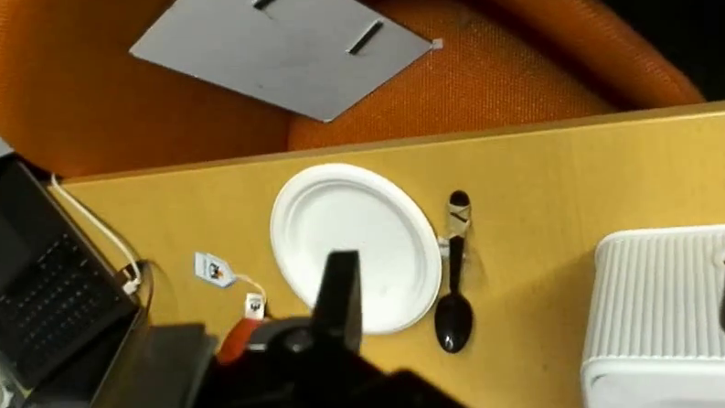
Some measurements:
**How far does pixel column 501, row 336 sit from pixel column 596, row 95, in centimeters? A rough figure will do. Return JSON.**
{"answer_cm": 37}

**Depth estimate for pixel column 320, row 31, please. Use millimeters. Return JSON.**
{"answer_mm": 853}

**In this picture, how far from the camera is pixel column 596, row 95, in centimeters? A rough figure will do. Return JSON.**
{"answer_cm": 81}

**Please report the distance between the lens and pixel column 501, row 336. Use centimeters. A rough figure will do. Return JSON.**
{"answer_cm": 59}

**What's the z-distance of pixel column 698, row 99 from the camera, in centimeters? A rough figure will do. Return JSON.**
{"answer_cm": 61}

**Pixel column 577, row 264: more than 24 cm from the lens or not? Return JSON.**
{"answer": true}

